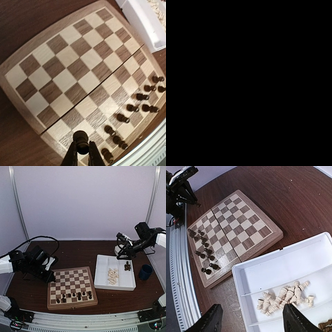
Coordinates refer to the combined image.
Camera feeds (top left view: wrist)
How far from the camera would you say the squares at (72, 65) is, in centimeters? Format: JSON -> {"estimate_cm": 19.8}
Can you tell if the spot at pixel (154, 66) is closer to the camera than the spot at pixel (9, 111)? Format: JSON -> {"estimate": false}
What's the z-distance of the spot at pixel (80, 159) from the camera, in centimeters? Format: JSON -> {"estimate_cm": 18.7}
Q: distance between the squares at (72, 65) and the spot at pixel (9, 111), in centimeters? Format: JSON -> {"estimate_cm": 15.4}
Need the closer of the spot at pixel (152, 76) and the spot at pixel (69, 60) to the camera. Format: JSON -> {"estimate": "spot at pixel (69, 60)"}
